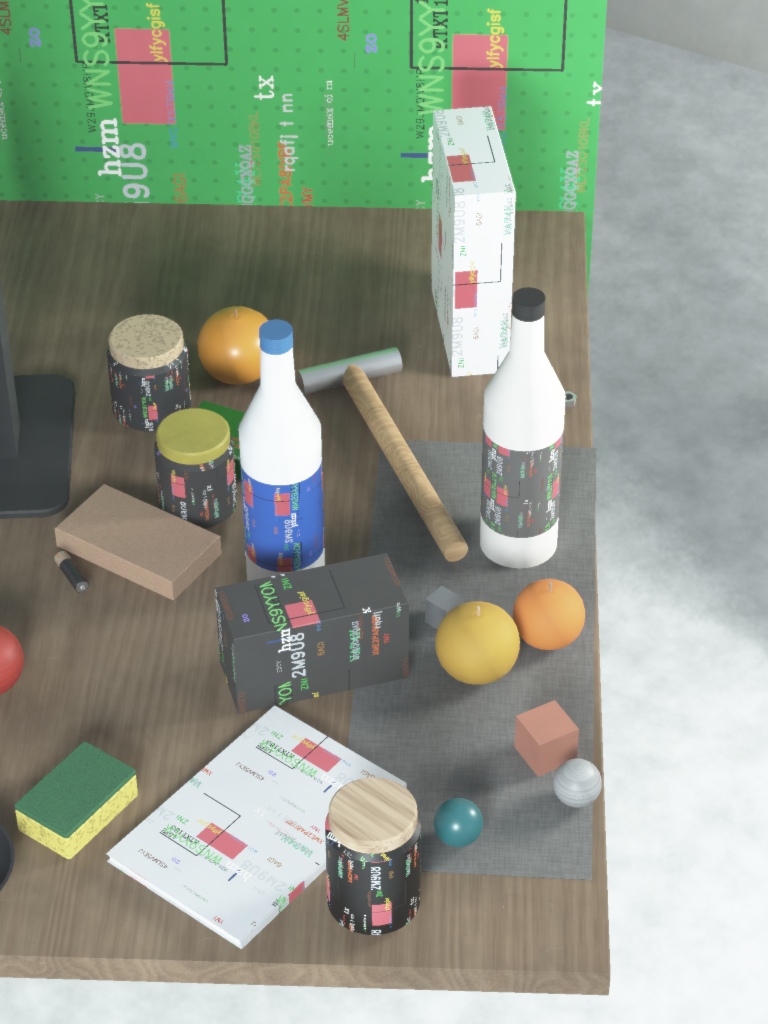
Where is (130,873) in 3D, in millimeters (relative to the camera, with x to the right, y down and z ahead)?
(-218, 311, 2151)

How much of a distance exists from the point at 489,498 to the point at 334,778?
1.113 ft

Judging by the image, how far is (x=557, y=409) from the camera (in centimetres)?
232.2

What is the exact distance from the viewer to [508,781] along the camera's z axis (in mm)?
2230

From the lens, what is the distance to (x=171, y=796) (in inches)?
86.76

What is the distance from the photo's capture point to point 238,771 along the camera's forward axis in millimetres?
2225

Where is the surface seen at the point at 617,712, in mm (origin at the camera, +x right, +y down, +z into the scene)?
(318, 273, 3404)

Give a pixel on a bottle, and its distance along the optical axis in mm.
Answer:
(280, 466), 2287 mm

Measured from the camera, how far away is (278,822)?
7.155 ft

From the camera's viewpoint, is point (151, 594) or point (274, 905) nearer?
point (274, 905)

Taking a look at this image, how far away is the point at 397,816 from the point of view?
204.2 cm

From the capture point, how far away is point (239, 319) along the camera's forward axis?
260.8cm

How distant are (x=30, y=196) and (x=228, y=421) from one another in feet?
1.65

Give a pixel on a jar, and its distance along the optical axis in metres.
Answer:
[147, 371], 2.537 metres

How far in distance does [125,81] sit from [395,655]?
0.84 metres

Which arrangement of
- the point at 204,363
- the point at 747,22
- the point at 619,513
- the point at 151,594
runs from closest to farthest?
the point at 151,594 < the point at 204,363 < the point at 619,513 < the point at 747,22

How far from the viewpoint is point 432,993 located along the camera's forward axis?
305.4cm

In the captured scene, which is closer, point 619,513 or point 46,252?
point 46,252

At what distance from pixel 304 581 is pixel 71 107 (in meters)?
0.80
